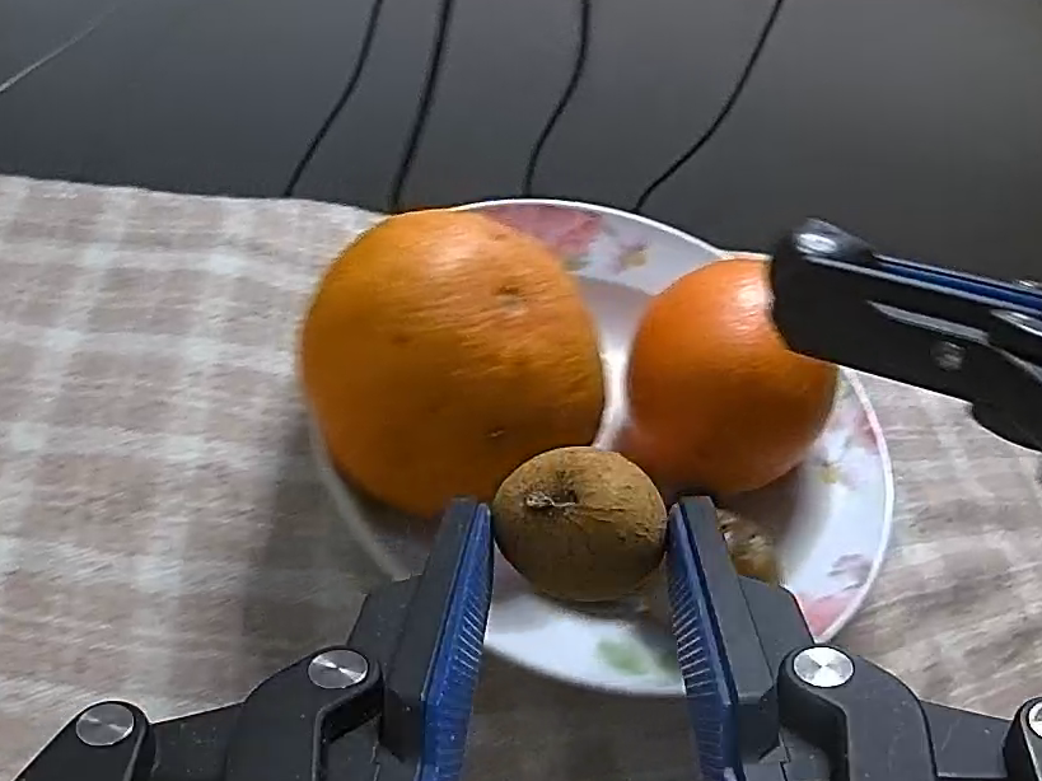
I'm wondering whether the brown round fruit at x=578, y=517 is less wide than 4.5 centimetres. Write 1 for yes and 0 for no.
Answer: 1
